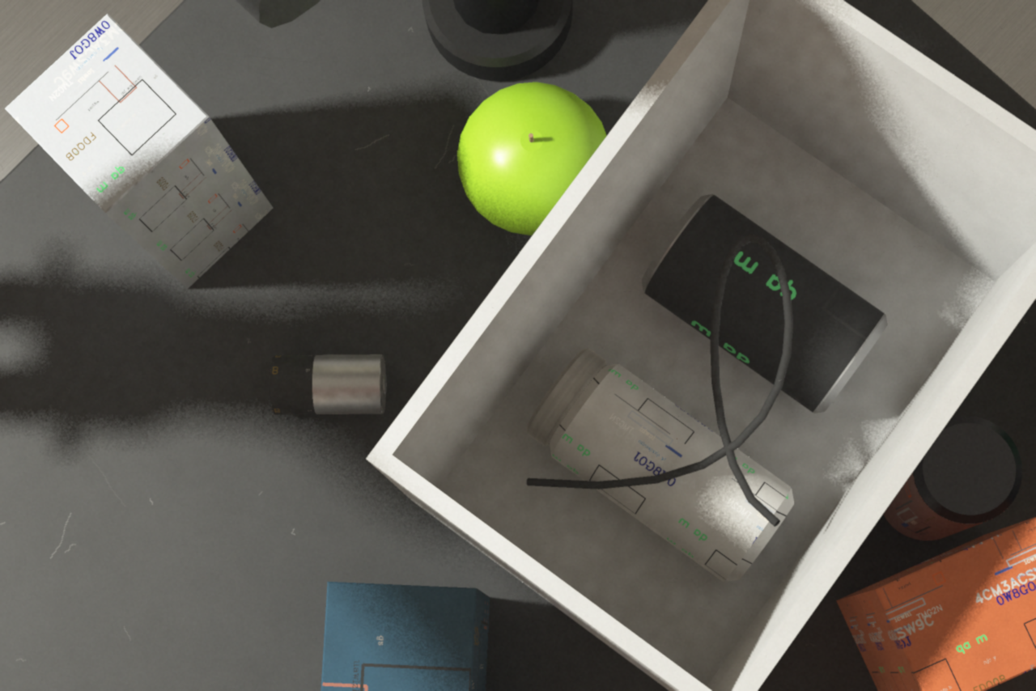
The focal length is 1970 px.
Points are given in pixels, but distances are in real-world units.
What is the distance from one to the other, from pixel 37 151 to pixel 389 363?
9.50 inches

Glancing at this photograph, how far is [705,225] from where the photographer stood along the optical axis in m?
1.052

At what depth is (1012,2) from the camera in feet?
6.567

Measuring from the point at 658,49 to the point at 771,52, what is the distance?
0.137 m

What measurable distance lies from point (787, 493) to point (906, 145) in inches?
7.57

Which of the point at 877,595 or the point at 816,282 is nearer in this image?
the point at 877,595

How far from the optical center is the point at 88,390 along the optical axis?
112.0cm

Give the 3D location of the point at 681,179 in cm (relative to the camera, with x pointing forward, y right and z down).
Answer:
(112.3, 9.3, -9.5)

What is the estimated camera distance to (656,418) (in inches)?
41.08

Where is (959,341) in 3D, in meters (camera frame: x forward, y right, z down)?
(1.043, 0.233, -0.002)

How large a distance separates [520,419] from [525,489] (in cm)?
3.9

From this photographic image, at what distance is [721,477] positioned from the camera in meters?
1.034

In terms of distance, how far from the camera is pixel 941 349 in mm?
1101

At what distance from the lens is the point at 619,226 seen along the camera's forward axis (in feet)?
3.527

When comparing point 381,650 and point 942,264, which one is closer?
point 381,650

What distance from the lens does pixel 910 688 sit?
0.959 metres

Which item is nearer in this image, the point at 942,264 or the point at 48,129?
the point at 48,129
